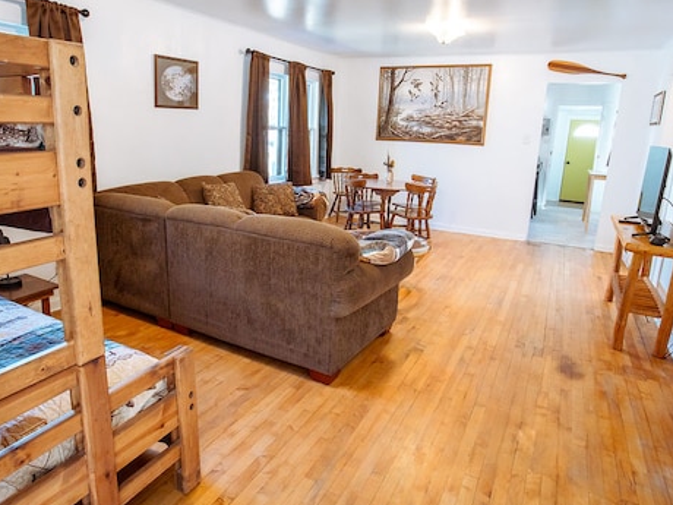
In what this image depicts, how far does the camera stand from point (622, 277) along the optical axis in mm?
4059

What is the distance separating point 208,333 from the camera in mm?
2860

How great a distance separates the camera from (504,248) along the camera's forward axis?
19.1 feet

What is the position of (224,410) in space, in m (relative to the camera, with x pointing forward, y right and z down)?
(2.27, -0.57, 0.80)

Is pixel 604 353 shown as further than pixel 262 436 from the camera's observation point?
Yes

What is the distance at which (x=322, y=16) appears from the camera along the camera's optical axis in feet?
13.3

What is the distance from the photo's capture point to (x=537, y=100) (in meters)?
5.88

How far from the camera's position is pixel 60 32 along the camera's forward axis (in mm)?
2812

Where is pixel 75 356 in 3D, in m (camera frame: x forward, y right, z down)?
(1.19, -0.72, 0.28)

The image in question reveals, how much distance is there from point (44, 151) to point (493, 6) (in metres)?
3.67

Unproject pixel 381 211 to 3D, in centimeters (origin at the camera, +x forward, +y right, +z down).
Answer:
(537, 51, -49)

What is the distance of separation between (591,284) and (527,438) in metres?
2.85

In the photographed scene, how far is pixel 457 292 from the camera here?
4.18 metres

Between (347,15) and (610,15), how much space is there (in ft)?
7.17

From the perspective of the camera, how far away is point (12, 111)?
37.4 inches

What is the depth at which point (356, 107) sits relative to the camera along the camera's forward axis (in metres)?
6.94

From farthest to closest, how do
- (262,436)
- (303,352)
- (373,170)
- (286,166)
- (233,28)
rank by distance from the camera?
(373,170) → (286,166) → (233,28) → (303,352) → (262,436)

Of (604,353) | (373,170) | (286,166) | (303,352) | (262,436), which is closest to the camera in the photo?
(262,436)

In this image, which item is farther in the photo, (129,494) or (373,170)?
(373,170)

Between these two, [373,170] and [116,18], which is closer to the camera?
[116,18]

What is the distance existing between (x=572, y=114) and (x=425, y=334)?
8336 mm

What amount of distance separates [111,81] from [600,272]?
5072 millimetres

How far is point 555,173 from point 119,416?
1026 centimetres
